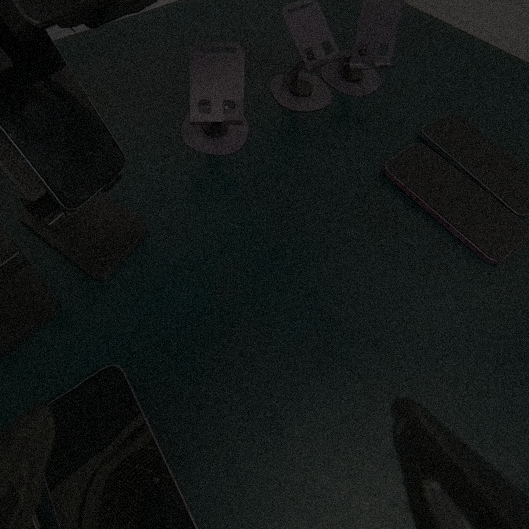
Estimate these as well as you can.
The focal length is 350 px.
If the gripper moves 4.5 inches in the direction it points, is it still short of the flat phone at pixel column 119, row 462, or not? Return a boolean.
false
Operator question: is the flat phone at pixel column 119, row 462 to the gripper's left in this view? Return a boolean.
true
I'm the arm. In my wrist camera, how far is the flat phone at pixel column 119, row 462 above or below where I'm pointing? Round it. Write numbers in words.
down six inches
